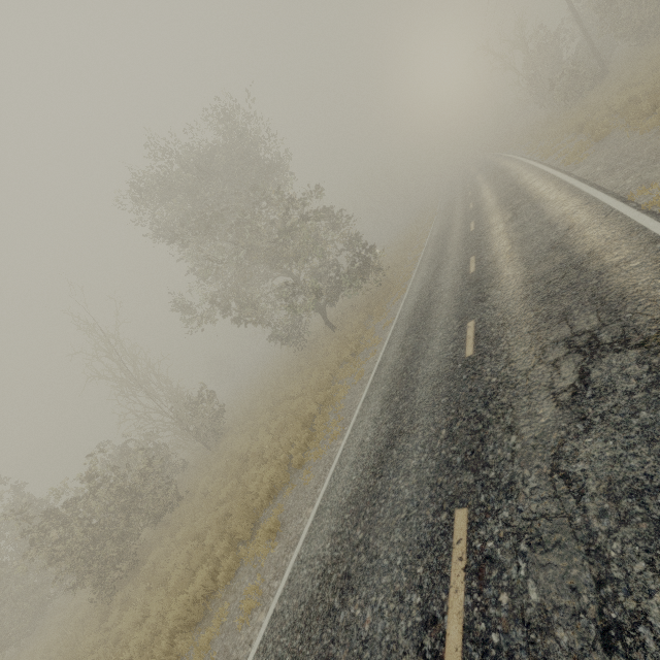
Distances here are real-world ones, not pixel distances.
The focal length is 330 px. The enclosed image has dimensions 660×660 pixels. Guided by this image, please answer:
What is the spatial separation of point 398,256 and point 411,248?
1.55 meters

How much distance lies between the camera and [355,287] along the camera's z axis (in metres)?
19.5

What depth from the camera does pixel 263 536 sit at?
7.63 meters

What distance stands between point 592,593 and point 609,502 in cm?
82

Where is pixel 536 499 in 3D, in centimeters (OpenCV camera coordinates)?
(225, 184, 359)

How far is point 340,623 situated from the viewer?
4188 mm

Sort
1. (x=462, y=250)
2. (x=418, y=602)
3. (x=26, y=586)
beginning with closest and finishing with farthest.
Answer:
1. (x=418, y=602)
2. (x=462, y=250)
3. (x=26, y=586)

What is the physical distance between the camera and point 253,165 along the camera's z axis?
17.5 m

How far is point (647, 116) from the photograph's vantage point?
11.1 metres

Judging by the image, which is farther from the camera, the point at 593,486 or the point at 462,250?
the point at 462,250

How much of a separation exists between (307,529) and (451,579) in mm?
3638

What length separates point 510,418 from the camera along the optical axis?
15.6 feet

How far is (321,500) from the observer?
6977mm

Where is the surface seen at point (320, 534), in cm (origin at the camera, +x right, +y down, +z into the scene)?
(-18, 374, 603)

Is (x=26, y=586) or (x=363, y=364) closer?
(x=363, y=364)

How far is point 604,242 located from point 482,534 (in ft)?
20.7

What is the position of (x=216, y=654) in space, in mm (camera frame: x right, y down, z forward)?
(-2027, 5770, 5871)

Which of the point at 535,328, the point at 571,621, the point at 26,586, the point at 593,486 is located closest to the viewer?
the point at 571,621

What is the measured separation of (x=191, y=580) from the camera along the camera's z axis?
8727 mm

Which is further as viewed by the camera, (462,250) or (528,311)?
(462,250)

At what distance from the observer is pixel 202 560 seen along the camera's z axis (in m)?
8.82
